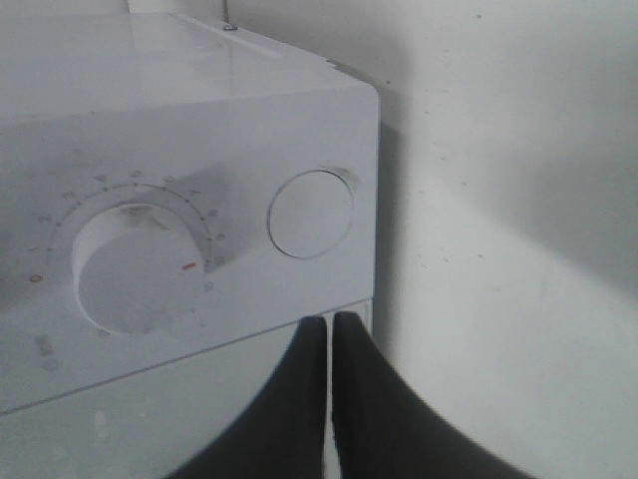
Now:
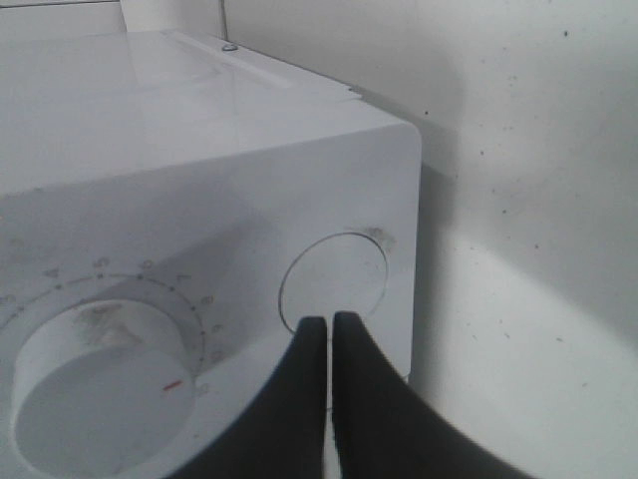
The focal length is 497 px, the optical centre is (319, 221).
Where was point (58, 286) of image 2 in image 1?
[105, 189]
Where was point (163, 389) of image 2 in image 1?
[180, 269]
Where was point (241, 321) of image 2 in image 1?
[238, 234]
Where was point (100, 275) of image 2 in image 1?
[135, 184]
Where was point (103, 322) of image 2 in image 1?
[137, 216]
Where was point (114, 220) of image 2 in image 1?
[147, 142]
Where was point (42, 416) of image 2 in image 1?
[93, 278]
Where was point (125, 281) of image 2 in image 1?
[153, 191]
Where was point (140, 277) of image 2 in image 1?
[164, 189]
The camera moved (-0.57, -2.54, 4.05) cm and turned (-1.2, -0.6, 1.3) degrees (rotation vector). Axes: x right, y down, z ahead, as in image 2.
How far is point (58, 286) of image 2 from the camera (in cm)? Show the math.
In image 1: (105, 189)
Lens distortion: small
Corrected for the turn = (105, 189) rotated by (1.2, 0.6, -1.3) degrees = (110, 183)
Disparity in y = 183 − 286 = -103 px
Pixels from centre = 183 − 221 = -38 px
Depth = (focal length × move down − pixels from centre × move ahead) ÷ disparity = (497 × (-2.54) − (-38) × 4.05) ÷ (-103) = (-1262.38 − (-153.9)) ÷ (-103) = -1108.48 ÷ (-103) = 10.8 cm
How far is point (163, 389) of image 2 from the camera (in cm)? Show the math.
In image 1: (180, 269)
Lens distortion: small
Corrected for the turn = (180, 269) rotated by (1.2, 0.6, -1.3) degrees = (187, 261)
Disparity in y = 261 − 389 = -128 px
Pixels from centre = 261 − 221 = 40 px
Depth = (focal length × move down − pixels from centre × move ahead) ÷ disparity = (497 × (-2.54) − 40 × 4.05) ÷ (-128) = (-1262.38 − 162) ÷ (-128) = -1424.38 ÷ (-128) = 11.1 cm
